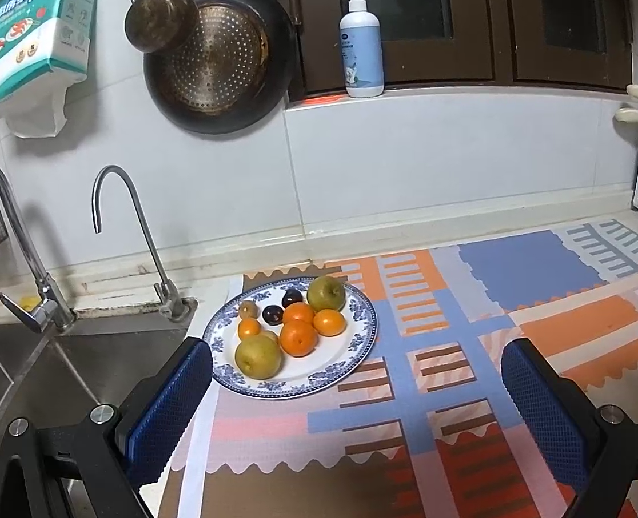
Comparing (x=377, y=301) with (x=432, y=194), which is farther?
(x=432, y=194)

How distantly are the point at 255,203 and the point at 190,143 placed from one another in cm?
14.3

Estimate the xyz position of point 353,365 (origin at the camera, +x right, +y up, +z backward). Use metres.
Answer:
(0.034, -0.112, -0.354)

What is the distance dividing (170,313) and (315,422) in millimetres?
292

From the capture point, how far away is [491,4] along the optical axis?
0.438 metres

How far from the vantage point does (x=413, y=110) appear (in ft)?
1.574

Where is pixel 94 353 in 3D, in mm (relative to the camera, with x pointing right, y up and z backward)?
(-371, -157, -478)

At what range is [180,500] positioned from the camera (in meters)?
0.247

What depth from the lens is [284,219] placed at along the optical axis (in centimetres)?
56.4

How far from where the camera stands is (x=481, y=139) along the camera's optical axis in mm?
502

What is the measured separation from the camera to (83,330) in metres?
0.529

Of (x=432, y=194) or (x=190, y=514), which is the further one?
(x=432, y=194)

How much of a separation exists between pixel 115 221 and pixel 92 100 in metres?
0.217

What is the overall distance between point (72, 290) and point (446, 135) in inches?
30.44

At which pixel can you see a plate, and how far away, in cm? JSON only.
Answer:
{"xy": [355, 358], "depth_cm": 36.2}

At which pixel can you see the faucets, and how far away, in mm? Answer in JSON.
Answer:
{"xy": [147, 235], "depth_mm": 465}

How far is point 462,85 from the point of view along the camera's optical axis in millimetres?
515

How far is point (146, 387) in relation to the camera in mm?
84

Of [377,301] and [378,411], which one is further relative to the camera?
[377,301]
